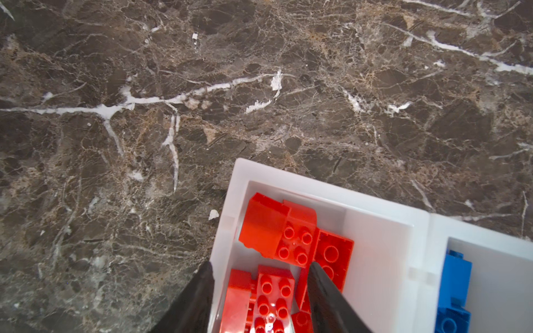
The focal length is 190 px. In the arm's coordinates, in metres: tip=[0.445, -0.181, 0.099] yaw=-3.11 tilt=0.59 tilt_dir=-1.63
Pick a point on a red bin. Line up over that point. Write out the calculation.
Red bin: pixel (228, 219)
Where the gripper would land: (253, 241)
Error right in the picture ≈ -0.016 m
Error up in the picture ≈ 0.024 m
Picture right, in the arm's axes = (cos(yaw), sin(yaw)) = (cos(-3.11), sin(-3.11)) = (-1.000, -0.032)
Picture up, in the arm's axes = (-sin(yaw), cos(yaw)) = (0.032, -1.000)
Move = error right × picture right + error up × picture up = -0.016 × (-1.000, -0.032) + 0.024 × (0.032, -1.000) = (0.017, -0.023) m
New position = tip + move = (0.445, -0.181) + (0.017, -0.023) = (0.462, -0.204) m
Distance to move = √(0.017² + (-0.023)²) = 0.029 m
Lined up to begin with (within 0.02 m)? 0.029 ≥ 0.02, so no
